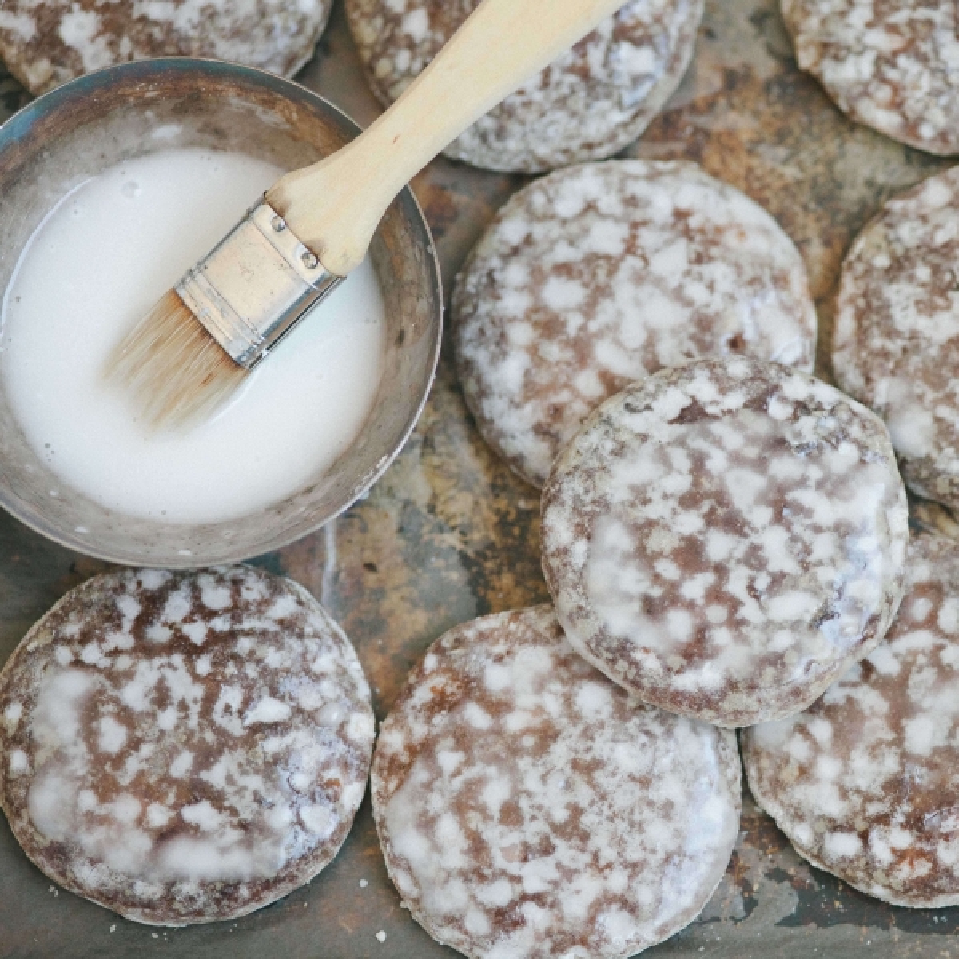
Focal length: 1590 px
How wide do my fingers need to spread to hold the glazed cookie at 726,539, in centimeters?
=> Around 8.4cm across.
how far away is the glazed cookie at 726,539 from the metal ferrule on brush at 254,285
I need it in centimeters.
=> ~12.3cm
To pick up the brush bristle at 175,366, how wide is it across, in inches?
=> I'd put it at 1.0in.
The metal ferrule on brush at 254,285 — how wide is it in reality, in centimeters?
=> That'd be about 2.8cm.
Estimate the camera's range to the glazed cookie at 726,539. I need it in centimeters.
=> I'd estimate 36.9cm.
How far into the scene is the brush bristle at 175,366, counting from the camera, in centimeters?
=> Approximately 35.3cm.
